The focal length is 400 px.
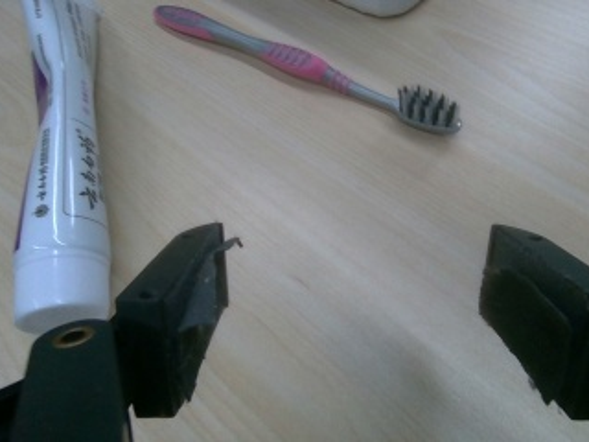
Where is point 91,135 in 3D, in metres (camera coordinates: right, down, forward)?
(-0.082, -0.034, 0.165)

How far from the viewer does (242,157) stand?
184 mm

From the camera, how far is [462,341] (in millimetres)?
137

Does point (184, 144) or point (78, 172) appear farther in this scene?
point (184, 144)

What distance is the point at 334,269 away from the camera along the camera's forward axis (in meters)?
0.154

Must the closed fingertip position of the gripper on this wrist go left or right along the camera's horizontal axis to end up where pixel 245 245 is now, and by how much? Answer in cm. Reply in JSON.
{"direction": "left", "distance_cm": 3.5}

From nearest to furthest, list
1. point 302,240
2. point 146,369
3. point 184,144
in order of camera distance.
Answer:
point 146,369 < point 302,240 < point 184,144

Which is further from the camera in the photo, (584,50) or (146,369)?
(584,50)

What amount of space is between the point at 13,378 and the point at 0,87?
0.157 metres

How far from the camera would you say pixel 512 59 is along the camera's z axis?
0.204 m

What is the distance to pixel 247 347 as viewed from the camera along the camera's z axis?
0.142m

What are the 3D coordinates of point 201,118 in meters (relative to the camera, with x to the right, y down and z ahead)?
(-0.045, -0.050, 0.197)

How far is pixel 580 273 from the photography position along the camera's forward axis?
0.225 ft

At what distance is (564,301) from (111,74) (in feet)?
0.747

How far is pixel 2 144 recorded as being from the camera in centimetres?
19.8

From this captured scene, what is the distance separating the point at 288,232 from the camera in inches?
6.43

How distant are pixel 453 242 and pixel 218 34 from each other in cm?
16.3

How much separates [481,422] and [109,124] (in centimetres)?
20.2

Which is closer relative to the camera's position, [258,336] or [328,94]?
[258,336]

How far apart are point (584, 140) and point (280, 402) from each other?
17.4cm

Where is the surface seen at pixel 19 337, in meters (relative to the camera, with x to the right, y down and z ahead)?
(-0.100, 0.042, 0.150)

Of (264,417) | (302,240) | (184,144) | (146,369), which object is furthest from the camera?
(184,144)

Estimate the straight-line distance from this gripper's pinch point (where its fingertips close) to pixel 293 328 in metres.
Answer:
0.048

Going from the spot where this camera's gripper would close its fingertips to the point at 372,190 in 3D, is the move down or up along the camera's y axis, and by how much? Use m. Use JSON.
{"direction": "up", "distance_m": 0.020}

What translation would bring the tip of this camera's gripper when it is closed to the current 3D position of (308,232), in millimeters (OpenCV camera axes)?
(-10, -2, 51)

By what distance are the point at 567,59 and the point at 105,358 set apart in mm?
246

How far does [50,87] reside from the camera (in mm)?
168
